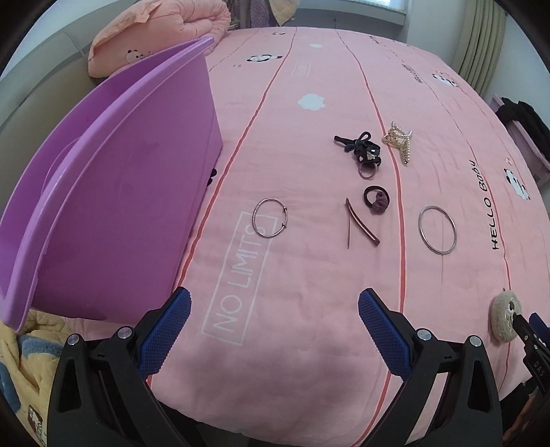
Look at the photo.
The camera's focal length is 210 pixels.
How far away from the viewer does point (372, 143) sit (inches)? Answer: About 11.9 in from the camera.
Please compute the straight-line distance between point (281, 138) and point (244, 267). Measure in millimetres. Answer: 221 mm
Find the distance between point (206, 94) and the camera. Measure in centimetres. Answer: 22.3 cm from the camera.
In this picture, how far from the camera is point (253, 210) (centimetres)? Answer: Looks like 26.2 cm.
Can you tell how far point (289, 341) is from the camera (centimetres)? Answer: 18.7 cm from the camera.
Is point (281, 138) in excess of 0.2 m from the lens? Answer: Yep.
